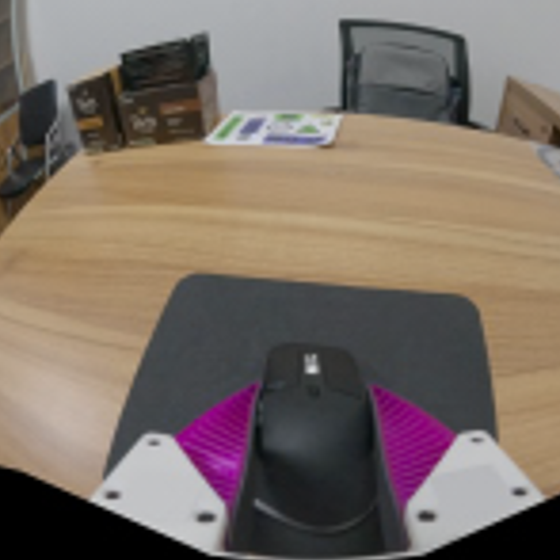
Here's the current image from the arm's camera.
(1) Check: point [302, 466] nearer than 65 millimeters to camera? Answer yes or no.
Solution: No
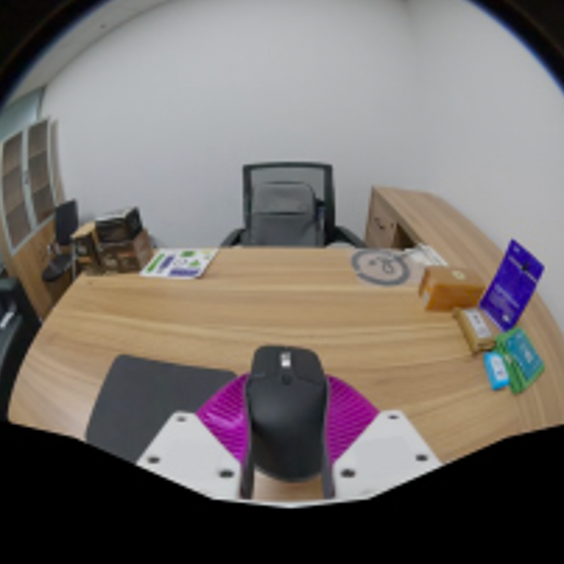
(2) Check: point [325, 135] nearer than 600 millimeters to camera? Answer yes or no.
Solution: No
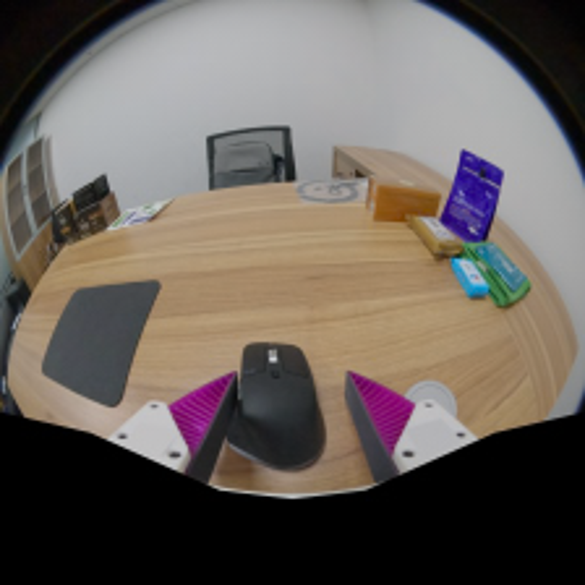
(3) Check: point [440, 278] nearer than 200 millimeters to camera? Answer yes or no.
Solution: No
